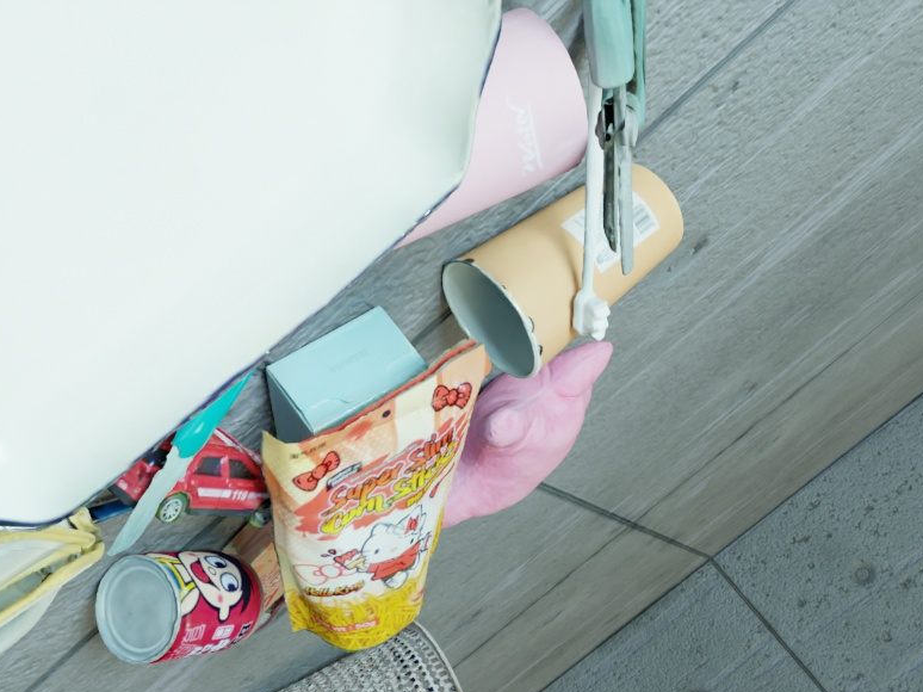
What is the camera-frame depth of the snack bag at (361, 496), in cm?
61.2
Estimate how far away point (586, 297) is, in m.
0.52
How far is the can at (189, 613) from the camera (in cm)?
68.9
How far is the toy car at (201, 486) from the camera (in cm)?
56.9
